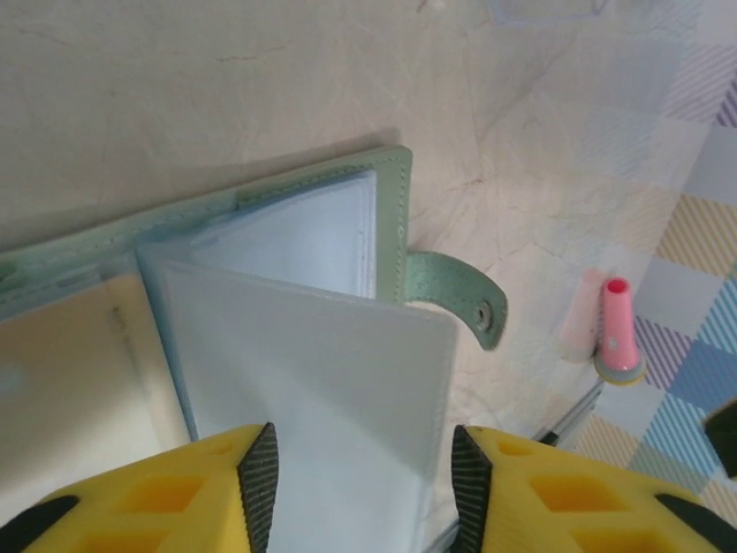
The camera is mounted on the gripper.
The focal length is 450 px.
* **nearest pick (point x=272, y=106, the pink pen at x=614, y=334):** point x=272, y=106
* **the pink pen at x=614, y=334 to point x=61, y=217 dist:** 490 millimetres
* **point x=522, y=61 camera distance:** 171 millimetres
